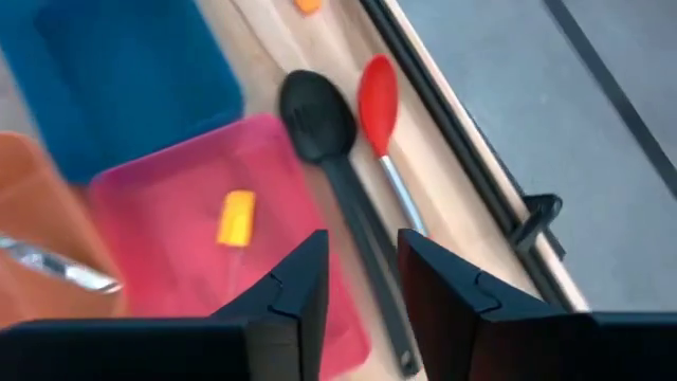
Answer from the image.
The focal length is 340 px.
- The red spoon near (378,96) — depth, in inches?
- Depth: 15.1 in.
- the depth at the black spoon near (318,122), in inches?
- The black spoon near (318,122) sits about 15.3 in away.
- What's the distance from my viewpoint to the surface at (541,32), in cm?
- Somewhere near 140.4 cm.
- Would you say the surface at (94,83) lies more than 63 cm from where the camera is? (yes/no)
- no
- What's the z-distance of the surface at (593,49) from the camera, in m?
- 1.414 m from the camera.
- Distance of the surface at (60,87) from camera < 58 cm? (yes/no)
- yes
